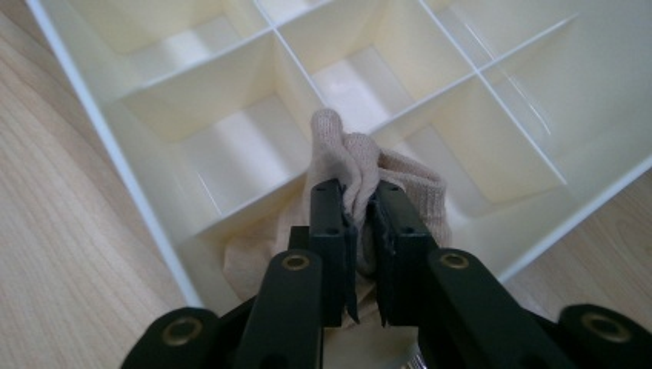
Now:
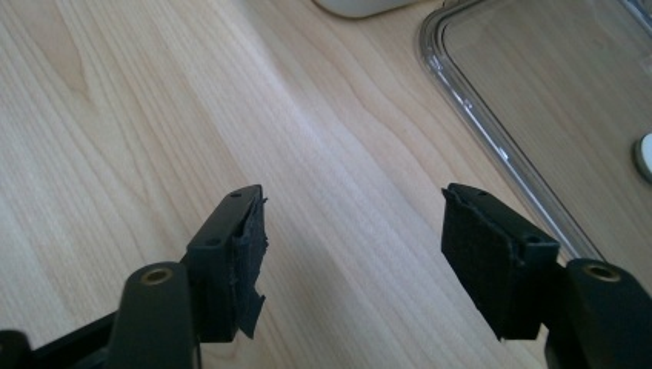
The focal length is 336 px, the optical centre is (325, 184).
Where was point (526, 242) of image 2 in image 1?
on the gripper
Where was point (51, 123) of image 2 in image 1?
out of view
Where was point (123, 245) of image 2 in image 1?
out of view
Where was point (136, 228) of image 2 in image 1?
out of view
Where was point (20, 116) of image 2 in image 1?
out of view
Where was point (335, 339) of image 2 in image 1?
out of view
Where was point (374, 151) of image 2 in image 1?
out of view
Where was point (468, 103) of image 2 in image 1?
out of view
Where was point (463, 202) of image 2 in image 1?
on the gripper
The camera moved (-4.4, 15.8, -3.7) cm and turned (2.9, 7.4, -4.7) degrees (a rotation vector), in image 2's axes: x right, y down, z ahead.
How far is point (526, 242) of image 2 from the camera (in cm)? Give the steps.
Match in image 1: it moves with the camera, so can't triangulate
Depth by eye ~ 6.7 cm
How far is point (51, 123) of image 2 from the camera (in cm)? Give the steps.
Match in image 1: out of view, so can't triangulate
Depth by eye ~ 13.0 cm
